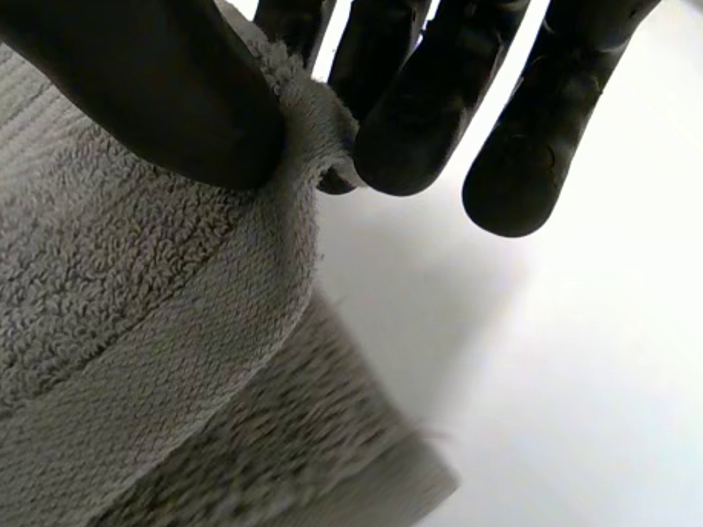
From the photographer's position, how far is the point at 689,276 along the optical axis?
0.818ft

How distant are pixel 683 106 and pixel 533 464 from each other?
11.31 inches

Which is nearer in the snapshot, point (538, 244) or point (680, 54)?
point (538, 244)

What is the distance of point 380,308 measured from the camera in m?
0.178

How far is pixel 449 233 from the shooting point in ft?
0.689

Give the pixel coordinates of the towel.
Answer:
(66,382)

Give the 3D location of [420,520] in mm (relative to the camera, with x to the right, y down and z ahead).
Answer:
(16, 60, 144)

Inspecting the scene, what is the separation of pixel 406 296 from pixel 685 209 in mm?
170

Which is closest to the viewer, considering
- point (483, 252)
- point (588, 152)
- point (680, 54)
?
point (483, 252)

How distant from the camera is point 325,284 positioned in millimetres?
175

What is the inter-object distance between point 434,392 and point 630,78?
11.12 inches

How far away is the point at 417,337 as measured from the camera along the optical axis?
6.96 inches

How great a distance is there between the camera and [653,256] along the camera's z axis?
0.248 m

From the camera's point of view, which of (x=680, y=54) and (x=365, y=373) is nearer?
(x=365, y=373)

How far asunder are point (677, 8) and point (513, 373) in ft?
1.575

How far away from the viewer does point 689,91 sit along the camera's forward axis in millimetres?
388

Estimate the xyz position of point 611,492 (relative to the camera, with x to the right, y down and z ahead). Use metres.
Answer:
(0.072, 0.063, 0.173)

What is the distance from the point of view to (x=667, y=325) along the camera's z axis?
8.87 inches
